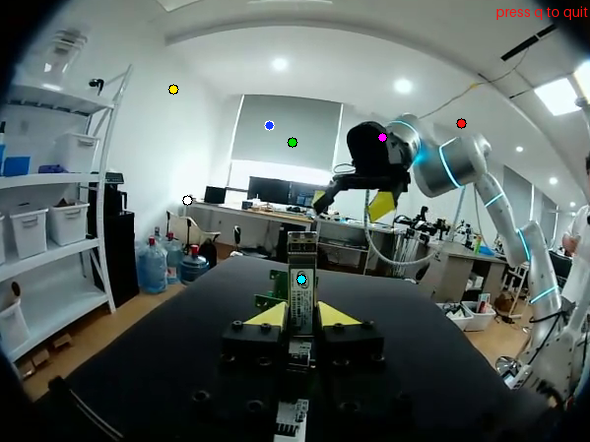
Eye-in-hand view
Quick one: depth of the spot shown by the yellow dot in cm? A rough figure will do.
177 cm

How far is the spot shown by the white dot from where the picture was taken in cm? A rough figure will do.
257 cm

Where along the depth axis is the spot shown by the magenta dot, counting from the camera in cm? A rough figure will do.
28 cm

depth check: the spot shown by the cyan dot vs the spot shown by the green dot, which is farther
the spot shown by the green dot

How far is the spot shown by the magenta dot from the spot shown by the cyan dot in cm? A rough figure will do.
26 cm

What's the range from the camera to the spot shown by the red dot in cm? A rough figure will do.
204 cm

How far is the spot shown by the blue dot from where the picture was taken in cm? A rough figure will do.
299 cm

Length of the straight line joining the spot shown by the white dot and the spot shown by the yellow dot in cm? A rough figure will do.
151 cm

